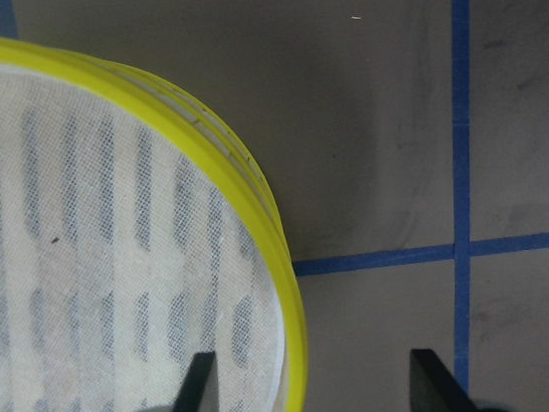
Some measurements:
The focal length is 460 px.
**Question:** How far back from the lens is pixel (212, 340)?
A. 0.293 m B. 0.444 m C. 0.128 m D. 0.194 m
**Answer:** D. 0.194 m

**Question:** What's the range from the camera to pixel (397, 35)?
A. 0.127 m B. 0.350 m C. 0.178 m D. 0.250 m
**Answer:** D. 0.250 m

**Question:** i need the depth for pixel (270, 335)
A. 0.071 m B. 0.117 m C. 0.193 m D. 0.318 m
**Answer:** C. 0.193 m

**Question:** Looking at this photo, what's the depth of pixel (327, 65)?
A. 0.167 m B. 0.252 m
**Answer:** B. 0.252 m

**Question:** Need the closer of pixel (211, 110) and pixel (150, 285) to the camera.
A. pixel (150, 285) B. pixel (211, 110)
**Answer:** A. pixel (150, 285)

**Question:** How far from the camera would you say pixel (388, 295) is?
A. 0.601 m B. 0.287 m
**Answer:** B. 0.287 m

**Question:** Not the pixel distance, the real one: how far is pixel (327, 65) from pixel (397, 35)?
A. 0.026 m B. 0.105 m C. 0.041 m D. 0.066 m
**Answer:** C. 0.041 m

